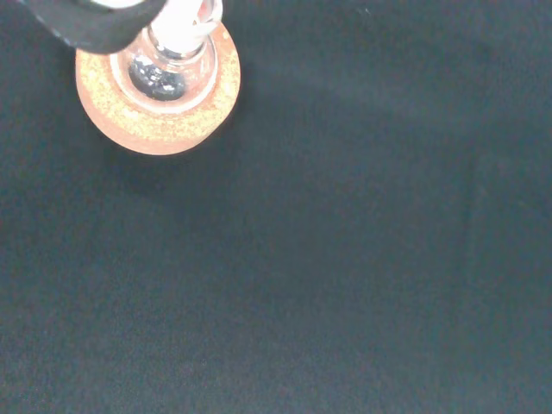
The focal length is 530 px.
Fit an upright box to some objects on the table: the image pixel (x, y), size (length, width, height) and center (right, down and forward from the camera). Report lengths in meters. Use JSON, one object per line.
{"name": "round cork coaster", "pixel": [130, 126], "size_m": [0.078, 0.053, 0.033], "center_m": [-0.057, -0.054, 0.271]}

